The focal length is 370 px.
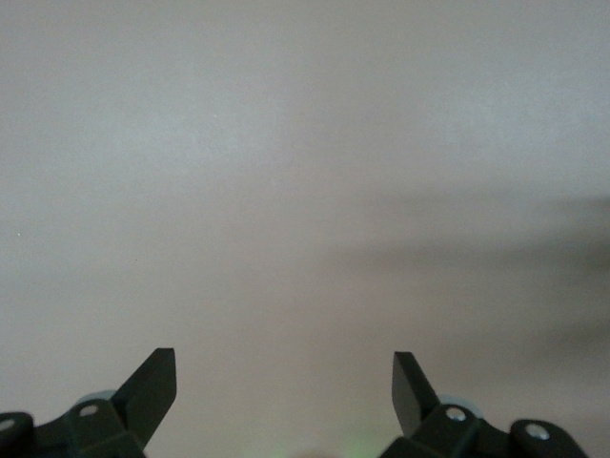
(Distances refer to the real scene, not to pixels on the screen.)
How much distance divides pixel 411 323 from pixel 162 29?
61.4cm

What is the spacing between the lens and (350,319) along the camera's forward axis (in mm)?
631

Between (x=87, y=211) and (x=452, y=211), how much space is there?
59.5 cm

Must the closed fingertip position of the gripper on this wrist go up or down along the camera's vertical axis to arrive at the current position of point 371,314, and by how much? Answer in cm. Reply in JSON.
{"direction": "down", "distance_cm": 7.6}

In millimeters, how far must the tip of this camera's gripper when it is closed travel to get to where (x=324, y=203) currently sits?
447

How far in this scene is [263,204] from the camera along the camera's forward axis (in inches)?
23.50

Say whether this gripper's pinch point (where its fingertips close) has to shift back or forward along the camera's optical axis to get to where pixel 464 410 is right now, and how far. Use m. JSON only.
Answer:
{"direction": "back", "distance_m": 0.058}

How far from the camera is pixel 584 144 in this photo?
57.9cm

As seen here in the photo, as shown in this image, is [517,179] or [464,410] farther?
[517,179]

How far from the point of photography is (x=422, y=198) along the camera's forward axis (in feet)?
1.95

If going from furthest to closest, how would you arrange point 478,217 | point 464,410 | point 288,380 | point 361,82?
point 288,380, point 478,217, point 361,82, point 464,410

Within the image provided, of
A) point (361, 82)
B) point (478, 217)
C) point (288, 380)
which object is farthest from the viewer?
point (288, 380)

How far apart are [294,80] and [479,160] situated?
318 millimetres

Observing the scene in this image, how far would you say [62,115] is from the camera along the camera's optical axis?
1.879 feet

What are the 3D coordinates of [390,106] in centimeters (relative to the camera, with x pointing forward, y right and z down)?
(57.0, 12.7, -19.6)

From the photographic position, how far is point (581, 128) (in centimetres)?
57.4

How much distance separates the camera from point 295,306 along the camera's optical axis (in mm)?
628

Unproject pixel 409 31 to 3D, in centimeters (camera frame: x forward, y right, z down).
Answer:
(55.0, 15.2, -30.2)

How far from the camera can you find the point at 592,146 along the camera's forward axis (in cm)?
57.9

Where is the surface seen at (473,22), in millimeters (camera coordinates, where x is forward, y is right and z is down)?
(548, 247, -315)

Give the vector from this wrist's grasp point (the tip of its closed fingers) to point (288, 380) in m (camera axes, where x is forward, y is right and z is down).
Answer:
(0.488, -0.024, 0.198)

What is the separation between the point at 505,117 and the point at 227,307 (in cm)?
54.4

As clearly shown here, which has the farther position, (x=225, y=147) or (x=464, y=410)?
(x=225, y=147)

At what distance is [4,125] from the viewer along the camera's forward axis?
22.65 inches

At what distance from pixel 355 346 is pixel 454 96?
0.44 metres

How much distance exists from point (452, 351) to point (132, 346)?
0.56m
